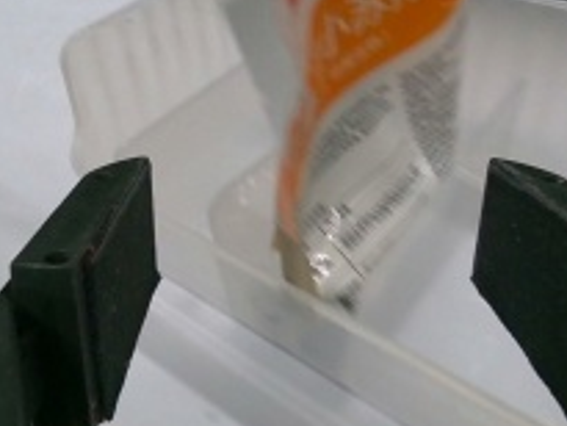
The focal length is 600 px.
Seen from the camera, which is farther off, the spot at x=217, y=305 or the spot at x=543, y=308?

I think the spot at x=217, y=305.

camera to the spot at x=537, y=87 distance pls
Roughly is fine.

Looks like 23 cm.

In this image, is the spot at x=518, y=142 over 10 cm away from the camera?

Yes

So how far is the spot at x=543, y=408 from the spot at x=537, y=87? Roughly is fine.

Roughly 12 cm.

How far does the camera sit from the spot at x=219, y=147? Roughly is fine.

28 cm, roughly.

